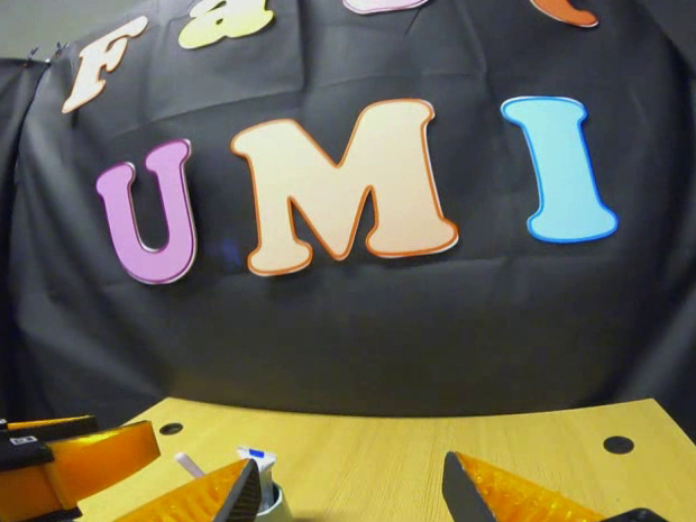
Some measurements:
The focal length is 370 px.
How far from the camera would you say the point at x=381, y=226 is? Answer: approx. 56.9 cm
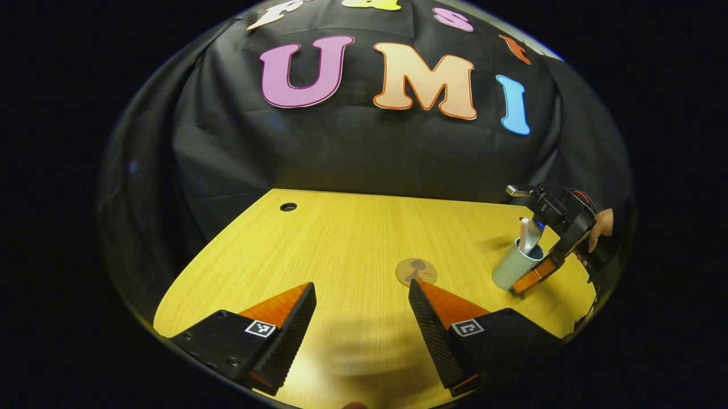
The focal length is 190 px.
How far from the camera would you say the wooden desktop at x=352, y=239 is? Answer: approx. 42.2 cm
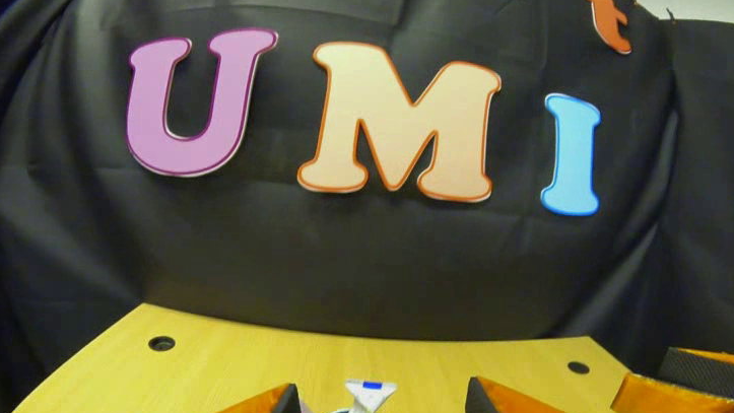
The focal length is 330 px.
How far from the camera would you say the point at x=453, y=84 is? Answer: approx. 54.3 cm
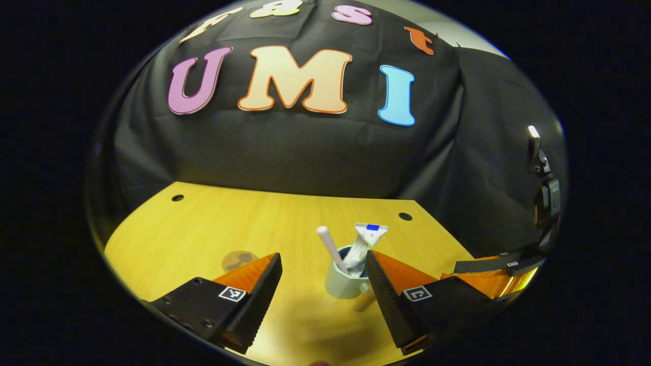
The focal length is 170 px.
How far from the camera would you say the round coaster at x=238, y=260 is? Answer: approx. 28.8 cm
